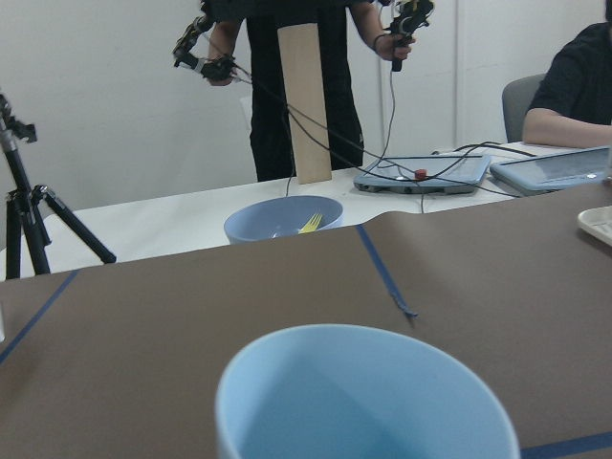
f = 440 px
### Can you tell how far the spot at (x=552, y=114) is from the camera?
A. 68.8cm
B. 123.0cm
C. 38.5cm
D. 219.9cm
B

### Calculate the distance from the spot at (x=81, y=91) to the spot at (x=45, y=443).
A. 229.1cm
B. 423.5cm
A

### If I'm looking through this camera, how far away is the spot at (x=45, y=443)?
A. 32.9cm
B. 16.6cm
A

